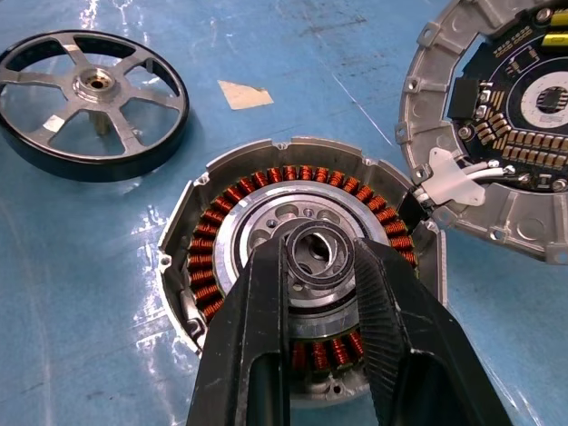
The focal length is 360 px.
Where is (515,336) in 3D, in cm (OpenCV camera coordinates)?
(9.4, 5.0, 14.5)

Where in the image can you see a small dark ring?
(318, 279)

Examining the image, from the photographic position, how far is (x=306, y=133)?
0.663 ft

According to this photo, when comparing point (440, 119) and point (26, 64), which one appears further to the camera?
point (26, 64)

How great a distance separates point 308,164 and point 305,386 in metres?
0.085

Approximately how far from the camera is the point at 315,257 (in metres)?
0.114

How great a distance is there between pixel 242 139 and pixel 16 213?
0.115 metres

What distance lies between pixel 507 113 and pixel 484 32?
28mm

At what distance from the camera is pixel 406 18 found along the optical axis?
11.10 inches

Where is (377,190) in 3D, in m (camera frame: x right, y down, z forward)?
(0.038, -0.009, 0.144)

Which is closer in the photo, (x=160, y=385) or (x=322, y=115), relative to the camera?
(x=160, y=385)

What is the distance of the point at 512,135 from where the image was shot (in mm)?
115

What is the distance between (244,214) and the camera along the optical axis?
0.120 m

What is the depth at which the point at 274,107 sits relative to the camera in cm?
21.3

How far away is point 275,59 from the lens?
242mm

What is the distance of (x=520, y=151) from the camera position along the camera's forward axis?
4.48 inches

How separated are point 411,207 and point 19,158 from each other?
0.622 ft

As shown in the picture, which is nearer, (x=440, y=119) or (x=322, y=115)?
(x=440, y=119)
